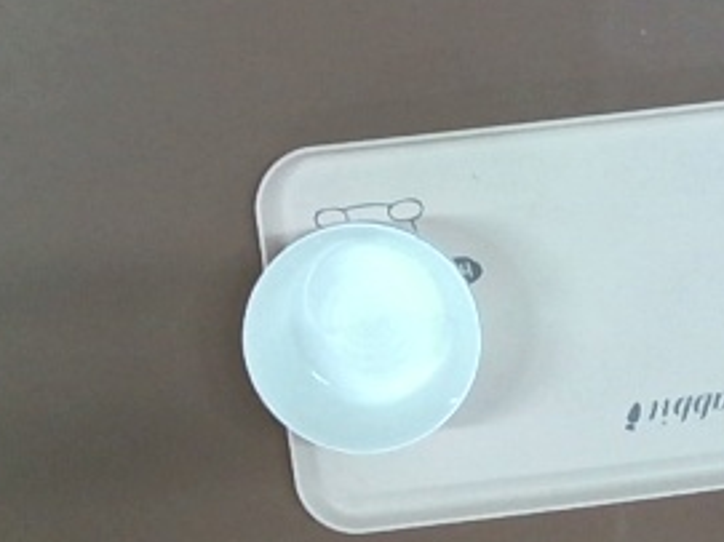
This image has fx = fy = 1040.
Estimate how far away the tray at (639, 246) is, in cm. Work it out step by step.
Actual size ≈ 22.0 cm
Opposite edges: (529, 125), (571, 505)
Size in the image = √((571 - 529)² + (505 - 125)²) = 382 px
Distance from the camera = focal length · actual size / size in the image = 1040 · 22.0 / 382 = 59.9 cm
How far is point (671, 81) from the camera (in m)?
0.57
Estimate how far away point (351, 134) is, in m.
0.56
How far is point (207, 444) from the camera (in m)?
0.59
